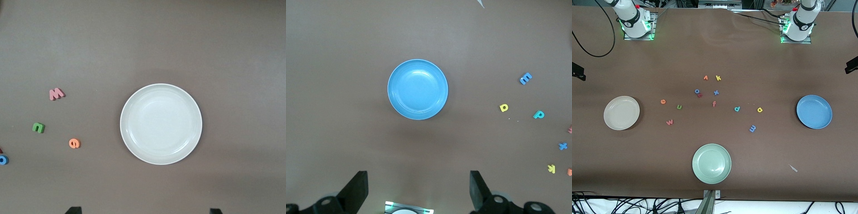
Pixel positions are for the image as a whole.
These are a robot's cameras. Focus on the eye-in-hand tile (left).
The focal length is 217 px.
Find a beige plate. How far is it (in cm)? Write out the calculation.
Position in the image: (161, 124)
Opposite edges: (119, 124), (202, 124)
Apparent size = 202 - 119 = 83 px
Real size ≈ 20.0 cm
Depth = focal length · real size / apparent size = 217 · 20.0 / 83 = 52.3 cm
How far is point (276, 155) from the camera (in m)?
0.55
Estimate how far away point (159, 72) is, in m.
0.52
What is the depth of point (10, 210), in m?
0.60
